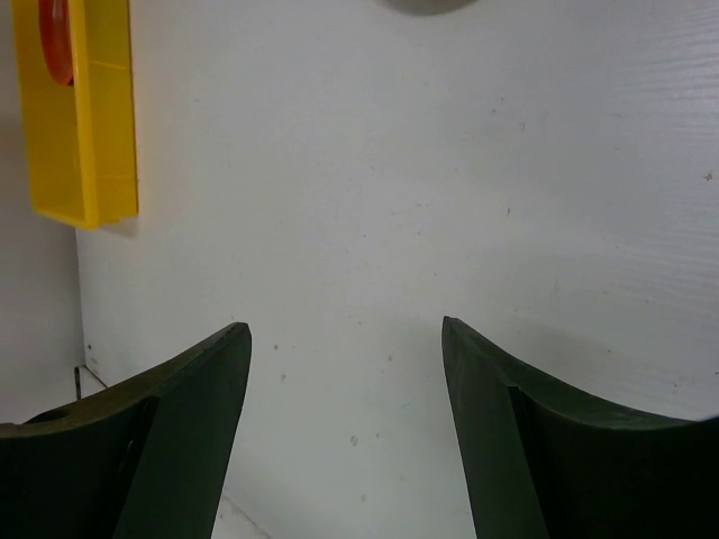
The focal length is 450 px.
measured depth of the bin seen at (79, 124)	47cm.
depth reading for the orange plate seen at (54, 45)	54cm.
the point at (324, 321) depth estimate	35cm.
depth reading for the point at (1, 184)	67cm.
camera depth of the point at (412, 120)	27cm.
